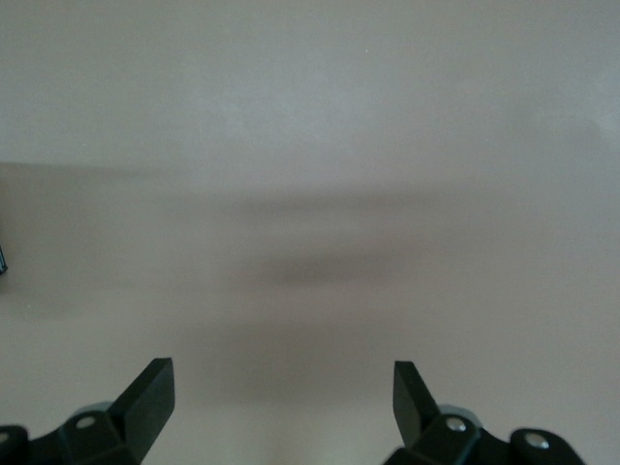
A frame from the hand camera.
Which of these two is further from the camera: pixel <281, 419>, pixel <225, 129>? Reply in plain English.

Pixel <281, 419> is further.

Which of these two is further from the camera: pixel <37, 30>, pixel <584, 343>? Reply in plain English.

Pixel <584, 343> is further.

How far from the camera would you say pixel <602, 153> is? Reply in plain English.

It's about 513 mm away.

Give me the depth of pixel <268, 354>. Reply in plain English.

It's roughly 567 mm from the lens.

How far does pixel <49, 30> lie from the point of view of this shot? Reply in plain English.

I'd estimate 464 mm.

